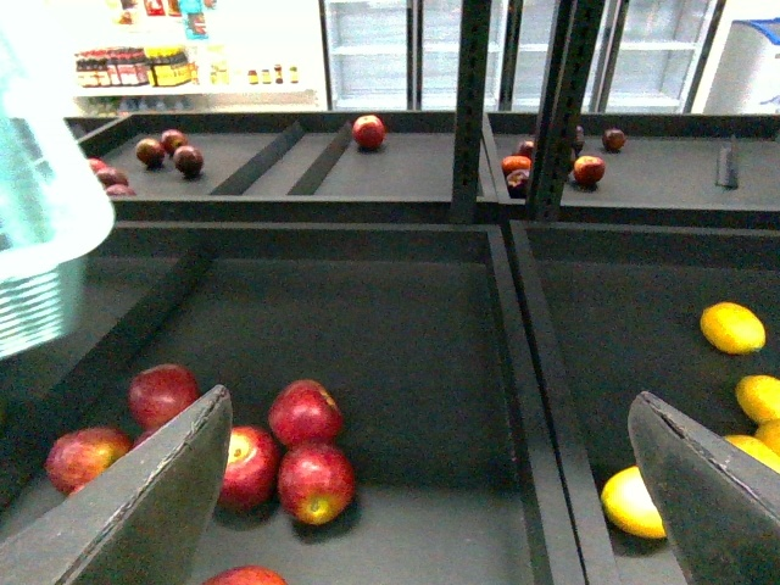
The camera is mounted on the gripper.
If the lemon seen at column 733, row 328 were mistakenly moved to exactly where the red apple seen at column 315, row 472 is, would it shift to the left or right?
Left
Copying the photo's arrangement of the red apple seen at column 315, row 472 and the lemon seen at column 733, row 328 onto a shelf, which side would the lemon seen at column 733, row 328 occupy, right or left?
Right
